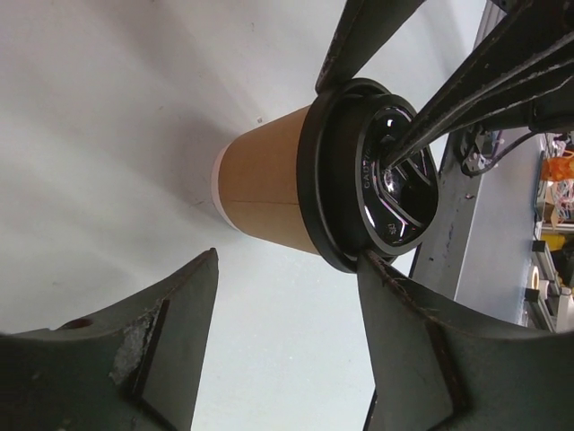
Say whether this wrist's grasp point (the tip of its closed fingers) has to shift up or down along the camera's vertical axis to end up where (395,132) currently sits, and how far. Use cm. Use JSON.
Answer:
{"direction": "up", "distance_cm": 5.5}

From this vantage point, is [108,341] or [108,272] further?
[108,272]

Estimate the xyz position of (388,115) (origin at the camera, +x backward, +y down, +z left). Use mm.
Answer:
(-151, -44, -43)

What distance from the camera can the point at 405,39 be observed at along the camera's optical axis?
36.9cm

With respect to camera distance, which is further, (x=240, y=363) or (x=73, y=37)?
(x=240, y=363)

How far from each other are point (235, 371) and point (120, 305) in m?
0.152

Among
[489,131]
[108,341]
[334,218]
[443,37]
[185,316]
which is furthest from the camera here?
[489,131]

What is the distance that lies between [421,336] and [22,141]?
0.165 m

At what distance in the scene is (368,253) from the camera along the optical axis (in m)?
0.139

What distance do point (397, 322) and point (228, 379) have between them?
0.158 meters

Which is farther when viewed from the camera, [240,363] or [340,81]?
[240,363]

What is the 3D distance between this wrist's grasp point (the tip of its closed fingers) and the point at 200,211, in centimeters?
7.6

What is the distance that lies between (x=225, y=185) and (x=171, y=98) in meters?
0.055

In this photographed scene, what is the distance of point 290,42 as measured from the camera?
0.822 feet

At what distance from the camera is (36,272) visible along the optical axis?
147 millimetres

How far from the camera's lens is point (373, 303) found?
0.122m

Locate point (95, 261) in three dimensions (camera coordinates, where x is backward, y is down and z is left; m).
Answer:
(-0.163, 0.020, 0.091)

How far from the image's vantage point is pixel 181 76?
0.192 m

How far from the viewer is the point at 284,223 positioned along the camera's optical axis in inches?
6.25

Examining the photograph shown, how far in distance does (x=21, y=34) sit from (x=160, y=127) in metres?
0.065

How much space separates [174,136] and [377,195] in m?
0.114

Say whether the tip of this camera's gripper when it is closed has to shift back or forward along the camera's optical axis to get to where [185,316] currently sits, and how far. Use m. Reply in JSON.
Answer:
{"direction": "back", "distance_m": 0.045}

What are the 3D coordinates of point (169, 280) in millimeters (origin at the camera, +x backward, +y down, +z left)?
(-109, 19, 38)

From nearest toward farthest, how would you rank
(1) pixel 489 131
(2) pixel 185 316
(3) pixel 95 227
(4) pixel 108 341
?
(4) pixel 108 341
(2) pixel 185 316
(3) pixel 95 227
(1) pixel 489 131

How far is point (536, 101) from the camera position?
1.423ft

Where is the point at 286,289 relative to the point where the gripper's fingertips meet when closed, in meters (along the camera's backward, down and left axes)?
(-0.103, 0.033, 0.001)

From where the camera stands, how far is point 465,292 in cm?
50.1
